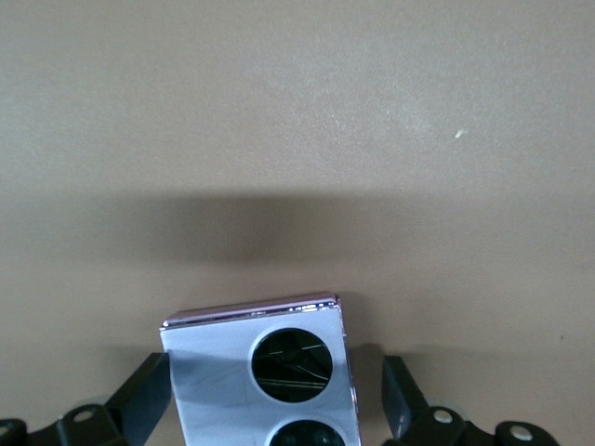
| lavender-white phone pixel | x=215, y=373 |
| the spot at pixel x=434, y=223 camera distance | 15 centimetres |
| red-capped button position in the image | not in view |
